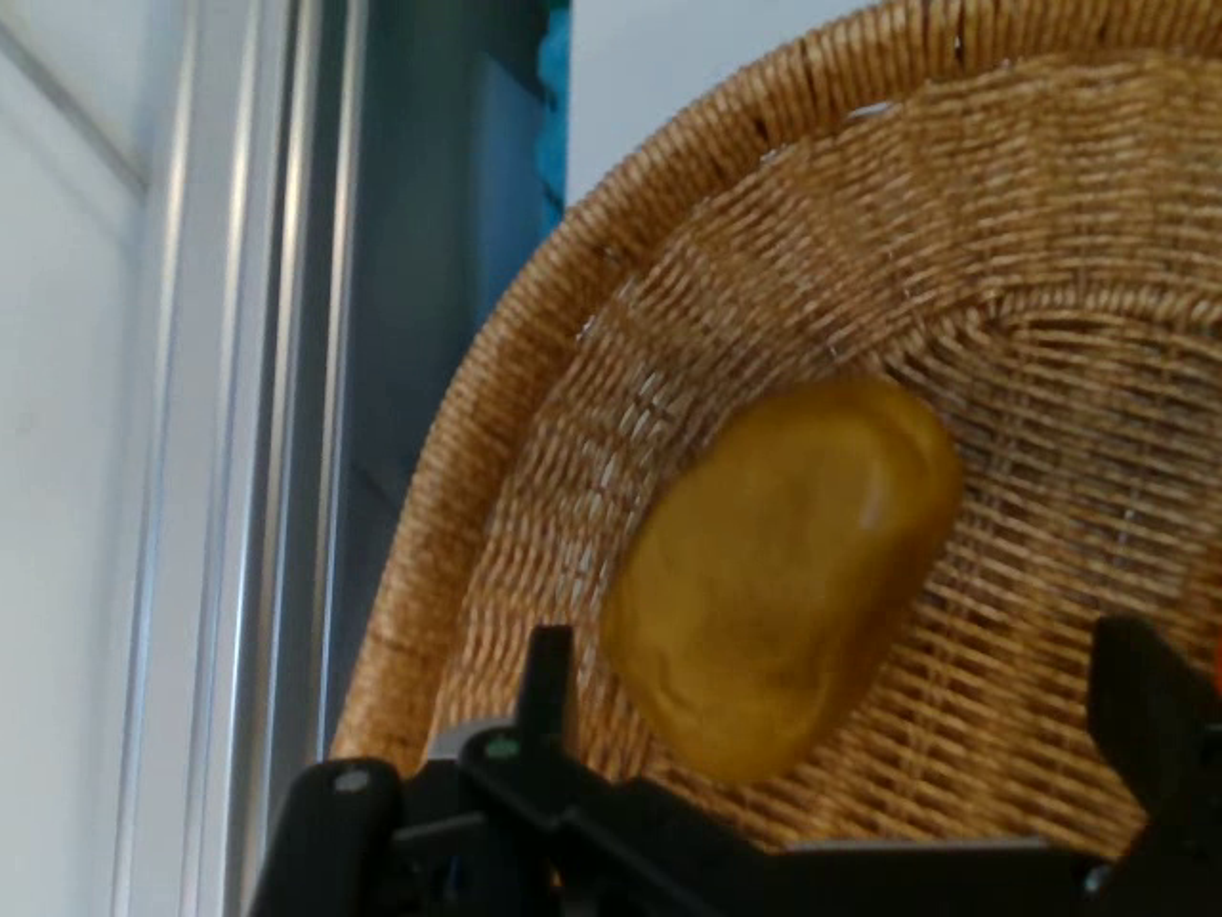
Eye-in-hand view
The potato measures 6 centimeters across.
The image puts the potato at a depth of 23 centimeters.
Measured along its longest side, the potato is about 9 centimeters.
